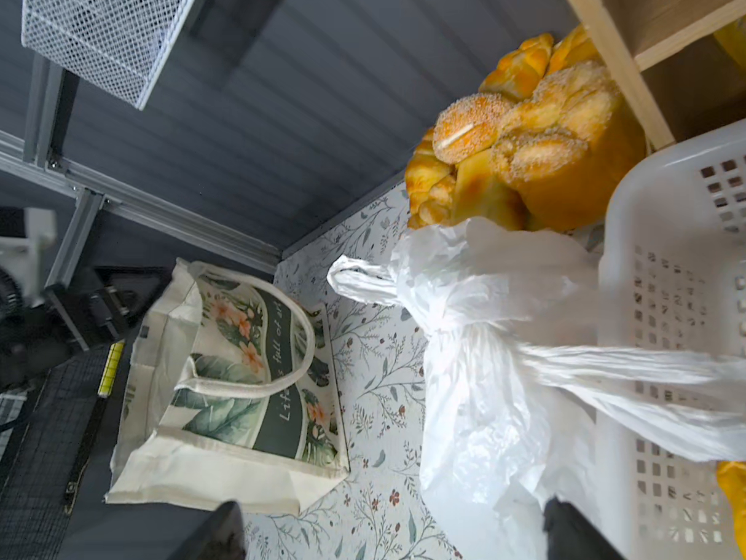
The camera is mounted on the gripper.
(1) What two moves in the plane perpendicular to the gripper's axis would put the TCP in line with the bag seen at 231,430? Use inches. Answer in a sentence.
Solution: It's 7.4 inches left and 10.4 inches down in the gripper's frame.
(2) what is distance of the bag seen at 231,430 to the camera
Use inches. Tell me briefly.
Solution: Roughly 18.8 inches from the viewpoint.
